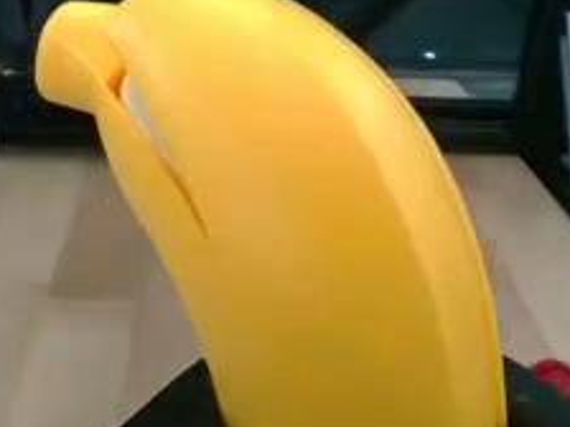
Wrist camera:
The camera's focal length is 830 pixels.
Estimate how far from the lens the spot at pixel [141, 95] is.
From the viewpoint of this photo, the spot at pixel [141, 95] is 7.8 cm away.

Is the spot at pixel [382, 6] or the spot at pixel [39, 367] the nearer one?
Of the spot at pixel [382, 6] and the spot at pixel [39, 367], the lower depth value goes to the spot at pixel [39, 367].

For the log: distance between the spot at pixel [141, 95] and the spot at pixel [39, 367]?
Going straight from the spot at pixel [141, 95] to the spot at pixel [39, 367] covers 33.1 cm.

